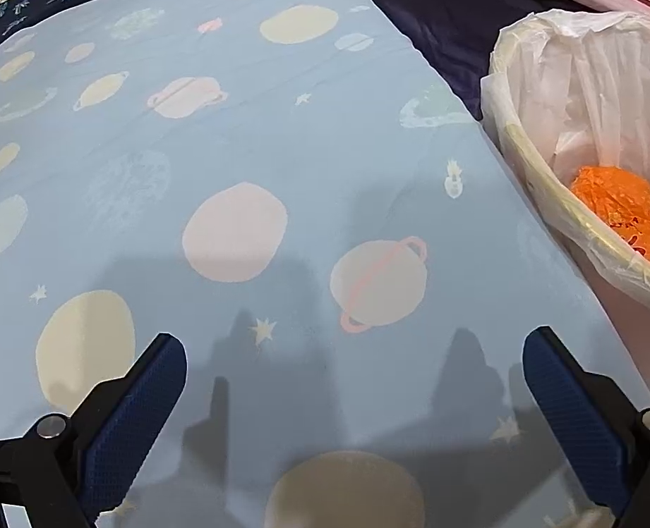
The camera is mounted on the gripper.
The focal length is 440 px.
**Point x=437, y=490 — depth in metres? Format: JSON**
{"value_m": 0.120}

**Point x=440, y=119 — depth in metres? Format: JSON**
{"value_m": 0.199}

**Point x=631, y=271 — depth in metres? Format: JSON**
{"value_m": 0.131}

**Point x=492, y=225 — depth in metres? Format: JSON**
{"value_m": 0.165}

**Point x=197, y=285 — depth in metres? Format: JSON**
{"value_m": 0.168}

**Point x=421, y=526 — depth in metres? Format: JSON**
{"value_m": 0.114}

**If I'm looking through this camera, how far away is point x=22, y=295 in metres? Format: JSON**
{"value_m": 0.173}

